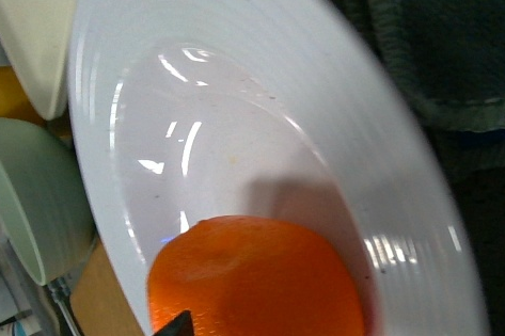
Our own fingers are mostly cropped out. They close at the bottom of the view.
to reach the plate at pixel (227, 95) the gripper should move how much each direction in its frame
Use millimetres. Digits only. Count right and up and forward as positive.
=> [-38, 34, 79]
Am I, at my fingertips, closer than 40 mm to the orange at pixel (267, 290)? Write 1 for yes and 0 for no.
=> 1
